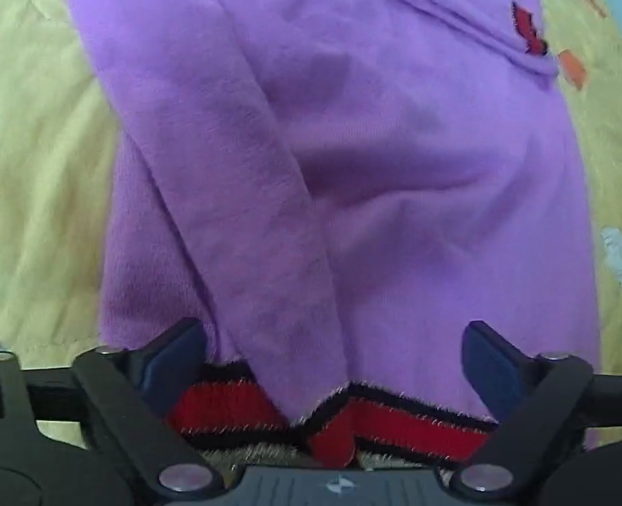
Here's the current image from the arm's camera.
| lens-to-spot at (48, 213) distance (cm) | 15.7 |
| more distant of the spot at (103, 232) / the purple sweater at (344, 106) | purple sweater at (344, 106) |
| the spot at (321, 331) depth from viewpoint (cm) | 16.8 |
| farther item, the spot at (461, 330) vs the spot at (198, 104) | spot at (461, 330) |
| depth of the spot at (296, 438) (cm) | 15.7 |
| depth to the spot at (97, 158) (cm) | 17.4 |
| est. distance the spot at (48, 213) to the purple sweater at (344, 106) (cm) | 13.9 |
